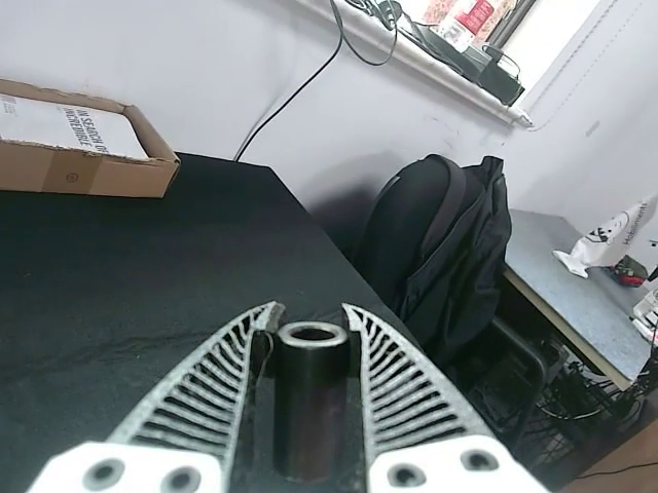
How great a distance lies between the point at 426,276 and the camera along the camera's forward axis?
0.95 m

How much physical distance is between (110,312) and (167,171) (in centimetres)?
18.1

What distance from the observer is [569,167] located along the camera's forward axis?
1610mm

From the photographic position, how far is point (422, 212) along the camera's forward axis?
0.86 metres

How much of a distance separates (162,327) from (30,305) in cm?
9.8

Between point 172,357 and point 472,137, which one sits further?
point 472,137

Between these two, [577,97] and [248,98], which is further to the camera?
[577,97]

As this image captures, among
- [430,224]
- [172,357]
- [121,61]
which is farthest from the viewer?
[430,224]

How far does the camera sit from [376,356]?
109mm

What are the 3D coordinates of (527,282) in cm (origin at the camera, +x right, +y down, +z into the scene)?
(45.4, 9.5, 105.1)

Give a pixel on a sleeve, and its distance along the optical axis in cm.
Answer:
(309, 406), 11.8 cm

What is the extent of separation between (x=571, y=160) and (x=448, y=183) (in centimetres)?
92.1

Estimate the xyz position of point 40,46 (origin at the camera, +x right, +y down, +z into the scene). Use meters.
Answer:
(-0.276, -0.188, 0.450)

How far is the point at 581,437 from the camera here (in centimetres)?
135.1

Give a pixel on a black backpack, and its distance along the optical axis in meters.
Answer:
(442, 248), 0.942 meters

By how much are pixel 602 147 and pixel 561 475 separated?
109.6 cm

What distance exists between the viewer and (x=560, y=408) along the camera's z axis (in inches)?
59.70

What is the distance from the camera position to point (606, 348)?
3.218 ft

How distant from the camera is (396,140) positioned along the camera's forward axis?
0.94 metres
